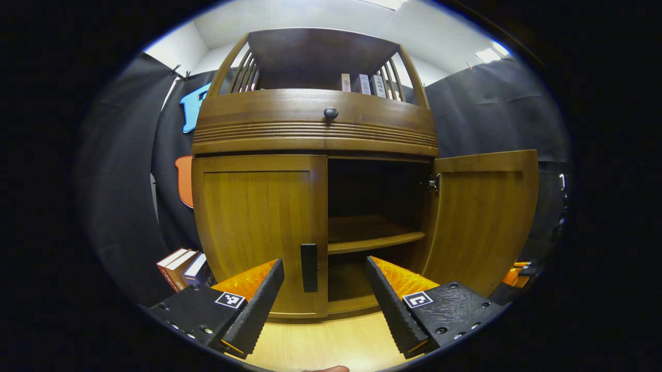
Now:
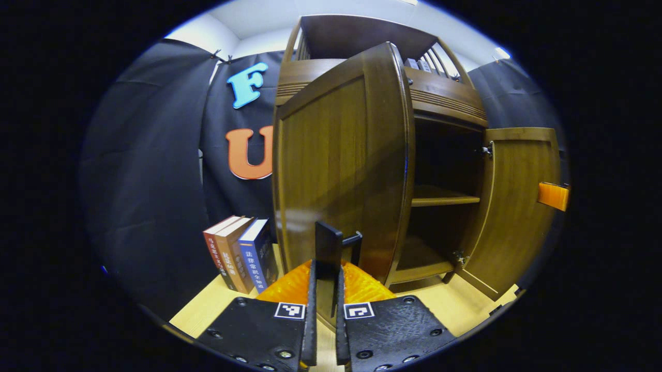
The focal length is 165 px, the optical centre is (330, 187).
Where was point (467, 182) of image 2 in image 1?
[413, 215]
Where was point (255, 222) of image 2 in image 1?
[199, 257]
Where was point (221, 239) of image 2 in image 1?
[171, 271]
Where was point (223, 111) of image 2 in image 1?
[173, 135]
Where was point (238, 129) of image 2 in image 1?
[185, 156]
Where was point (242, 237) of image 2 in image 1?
[186, 272]
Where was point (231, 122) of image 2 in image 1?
[180, 147]
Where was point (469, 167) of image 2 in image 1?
[414, 199]
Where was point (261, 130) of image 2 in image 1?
hidden
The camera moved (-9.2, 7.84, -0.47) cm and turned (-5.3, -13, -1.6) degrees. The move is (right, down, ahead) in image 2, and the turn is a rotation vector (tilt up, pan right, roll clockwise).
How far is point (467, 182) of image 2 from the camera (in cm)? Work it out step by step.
Match in image 1: (413, 215)
Lens distortion: too large to triangulate
Estimated depth ~ 37.4 cm
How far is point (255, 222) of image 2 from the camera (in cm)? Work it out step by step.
Match in image 1: (199, 257)
Lens distortion: too large to triangulate
Estimated depth ~ 44.5 cm
